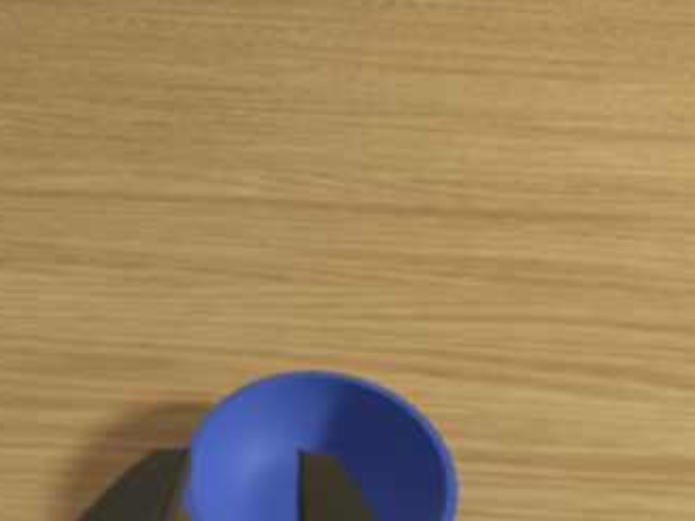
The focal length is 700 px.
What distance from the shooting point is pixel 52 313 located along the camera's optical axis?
289 millimetres

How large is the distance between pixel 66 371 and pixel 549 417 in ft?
0.610

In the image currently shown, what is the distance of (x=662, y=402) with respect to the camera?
282 millimetres

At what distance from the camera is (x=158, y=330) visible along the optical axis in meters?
0.287

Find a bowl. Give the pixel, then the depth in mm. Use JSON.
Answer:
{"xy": [262, 475], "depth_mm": 229}

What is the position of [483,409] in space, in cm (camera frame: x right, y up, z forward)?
(5.1, -5.7, 27.0)

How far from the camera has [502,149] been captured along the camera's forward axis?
0.451 m

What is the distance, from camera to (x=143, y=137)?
0.426m

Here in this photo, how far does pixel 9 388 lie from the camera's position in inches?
10.00

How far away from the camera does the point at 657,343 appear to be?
1.022 feet

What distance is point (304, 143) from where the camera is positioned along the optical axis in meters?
0.436

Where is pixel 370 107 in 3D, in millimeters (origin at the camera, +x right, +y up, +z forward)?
(15, 105, 488)
